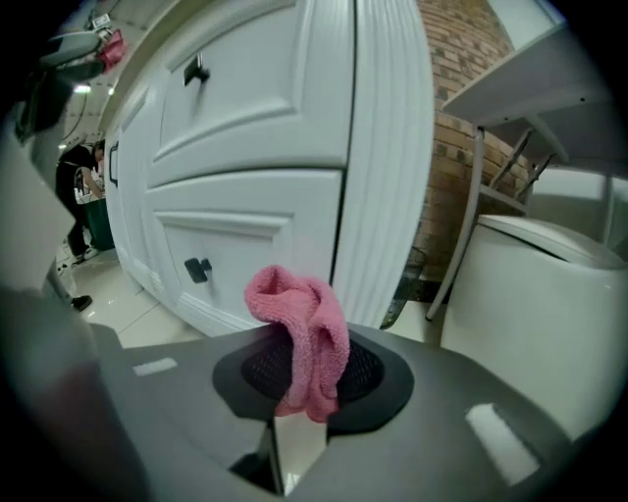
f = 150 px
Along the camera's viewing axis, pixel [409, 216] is 8 centimetres out.
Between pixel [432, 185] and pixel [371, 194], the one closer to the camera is pixel [371, 194].
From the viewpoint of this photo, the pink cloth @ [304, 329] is 8 centimetres away.
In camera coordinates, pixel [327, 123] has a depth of 7 centimetres.
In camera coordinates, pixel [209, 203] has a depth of 12 centimetres.
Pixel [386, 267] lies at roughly 10 centimetres from the camera.
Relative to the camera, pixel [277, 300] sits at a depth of 9 centimetres.
